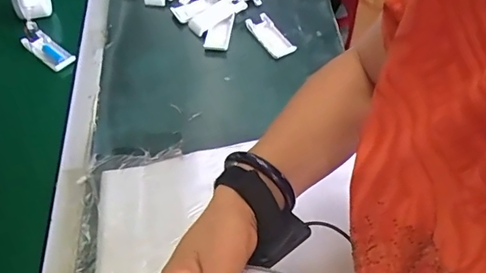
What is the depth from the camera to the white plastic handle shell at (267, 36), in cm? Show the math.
Opposite edges: (250, 19), (285, 56)
Real span parallel to the image plane ≈ 8.8 cm
Span in pixels = √((285 - 250)² + (56 - 19)²) = 51 px
Focal length ≈ 450 px
Depth = focal length × real span / span in pixels = 450 × 8.8 / 51 = 77.6 cm
